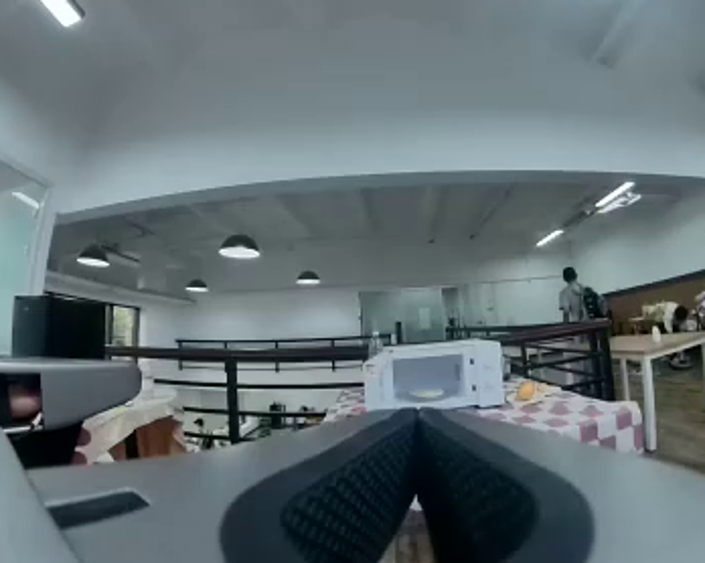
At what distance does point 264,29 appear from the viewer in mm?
2076

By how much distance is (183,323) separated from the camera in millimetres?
5987

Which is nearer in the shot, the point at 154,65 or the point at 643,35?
the point at 643,35

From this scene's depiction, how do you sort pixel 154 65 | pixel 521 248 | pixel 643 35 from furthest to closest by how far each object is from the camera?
pixel 521 248 > pixel 154 65 > pixel 643 35

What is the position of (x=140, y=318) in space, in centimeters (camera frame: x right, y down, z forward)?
(-473.6, 89.9, 644.1)

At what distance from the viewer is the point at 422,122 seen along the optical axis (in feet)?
6.64

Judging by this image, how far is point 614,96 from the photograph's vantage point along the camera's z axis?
1.81 m

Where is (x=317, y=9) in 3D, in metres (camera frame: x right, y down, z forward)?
(-0.381, -2.117, 1.905)

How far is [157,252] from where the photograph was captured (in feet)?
17.54

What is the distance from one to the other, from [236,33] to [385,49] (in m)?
1.29

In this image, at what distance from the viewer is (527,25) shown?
1.78 meters

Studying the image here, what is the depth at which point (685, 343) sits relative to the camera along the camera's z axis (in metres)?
1.46

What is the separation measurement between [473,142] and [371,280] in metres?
3.71

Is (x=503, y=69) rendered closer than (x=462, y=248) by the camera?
Yes

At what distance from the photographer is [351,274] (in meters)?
5.55

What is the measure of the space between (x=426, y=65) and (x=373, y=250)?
12.097ft

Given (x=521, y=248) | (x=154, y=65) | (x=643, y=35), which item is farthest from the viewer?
(x=521, y=248)

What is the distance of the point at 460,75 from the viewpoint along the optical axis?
2.01 m

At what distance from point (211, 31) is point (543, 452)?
315.6 cm

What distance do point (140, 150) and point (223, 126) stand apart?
818 mm

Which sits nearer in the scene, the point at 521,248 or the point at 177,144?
the point at 177,144

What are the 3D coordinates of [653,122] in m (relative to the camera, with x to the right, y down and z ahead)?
(2.709, -1.433, 1.723)

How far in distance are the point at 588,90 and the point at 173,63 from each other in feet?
12.48
